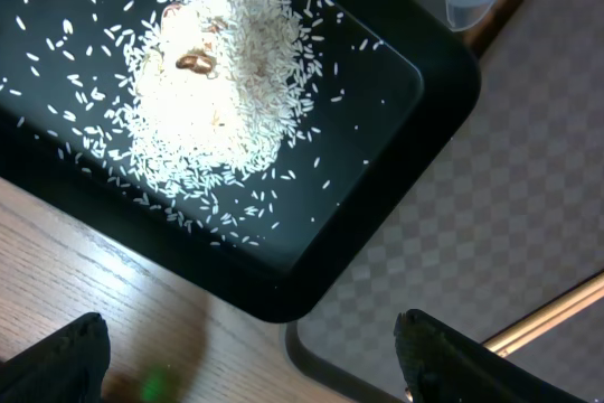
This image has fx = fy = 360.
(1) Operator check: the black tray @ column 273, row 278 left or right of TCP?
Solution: right
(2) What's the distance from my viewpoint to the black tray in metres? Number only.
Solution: 0.254
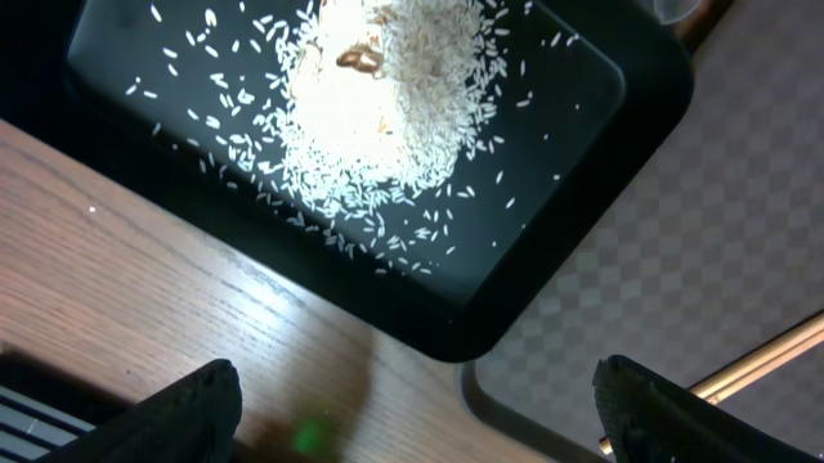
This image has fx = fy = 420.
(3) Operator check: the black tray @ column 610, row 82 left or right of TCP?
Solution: right
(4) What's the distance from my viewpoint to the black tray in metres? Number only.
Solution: 0.215
